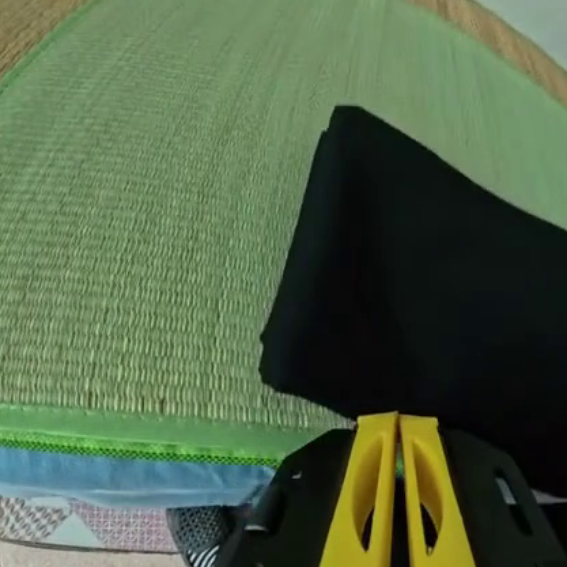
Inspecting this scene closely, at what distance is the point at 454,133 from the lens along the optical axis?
496 millimetres

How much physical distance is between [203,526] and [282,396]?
63.1 centimetres

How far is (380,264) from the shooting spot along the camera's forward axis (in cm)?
30.7

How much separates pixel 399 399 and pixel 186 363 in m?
0.148

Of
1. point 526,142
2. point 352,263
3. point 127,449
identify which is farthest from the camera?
point 526,142

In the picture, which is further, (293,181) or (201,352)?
(293,181)

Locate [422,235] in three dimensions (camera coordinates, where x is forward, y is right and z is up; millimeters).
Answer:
(341, 121, 48)

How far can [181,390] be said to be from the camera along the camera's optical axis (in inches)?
9.17

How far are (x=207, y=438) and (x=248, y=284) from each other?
0.370ft

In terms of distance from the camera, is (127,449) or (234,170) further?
(234,170)

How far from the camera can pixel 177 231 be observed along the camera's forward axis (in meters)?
0.297

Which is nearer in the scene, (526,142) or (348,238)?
(348,238)

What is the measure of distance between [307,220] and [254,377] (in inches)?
4.91

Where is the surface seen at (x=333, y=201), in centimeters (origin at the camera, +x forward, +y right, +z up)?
(31.3, 3.7, 6.6)

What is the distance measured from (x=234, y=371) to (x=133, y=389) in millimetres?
65

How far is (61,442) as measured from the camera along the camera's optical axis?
0.204 metres

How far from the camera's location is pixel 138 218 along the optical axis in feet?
0.969

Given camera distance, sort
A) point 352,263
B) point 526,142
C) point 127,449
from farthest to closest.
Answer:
point 526,142 → point 352,263 → point 127,449

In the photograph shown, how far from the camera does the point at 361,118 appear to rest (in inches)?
15.53

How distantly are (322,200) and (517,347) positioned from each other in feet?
0.744

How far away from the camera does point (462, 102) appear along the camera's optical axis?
1.818ft

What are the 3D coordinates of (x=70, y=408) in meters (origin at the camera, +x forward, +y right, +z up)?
(0.213, -0.133, -0.062)

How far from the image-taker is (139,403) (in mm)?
223
